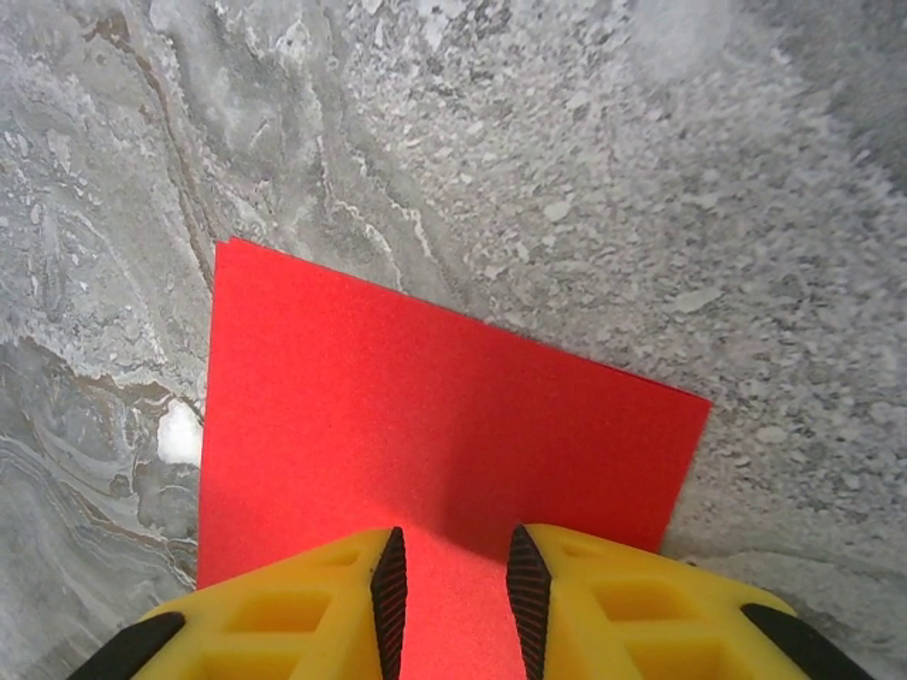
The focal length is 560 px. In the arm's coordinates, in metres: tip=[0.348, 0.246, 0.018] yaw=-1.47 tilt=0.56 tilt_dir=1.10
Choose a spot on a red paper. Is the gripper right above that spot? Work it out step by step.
Red paper: at (370, 407)
Where the gripper would land: (473, 537)
Gap right in the picture ≈ -0.020 m
Gap up in the picture ≈ 0.022 m
Picture right, in the arm's axes = (cos(yaw), sin(yaw)) = (cos(-1.47), sin(-1.47)) = (0.101, -0.995)
Picture up, in the arm's axes = (-sin(yaw), cos(yaw)) = (0.995, 0.101)
Move = gap right × picture right + gap up × picture up = -0.020 × (0.101, -0.995) + 0.022 × (0.995, 0.101) = (0.020, 0.022) m
Goal = tip + move = (0.348, 0.246) + (0.020, 0.022) = (0.368, 0.268) m
Length of the move = √(0.020² + 0.022²) = 0.030 m
Lined up (within 0.02 m)? 0.030 ≥ 0.02, so no
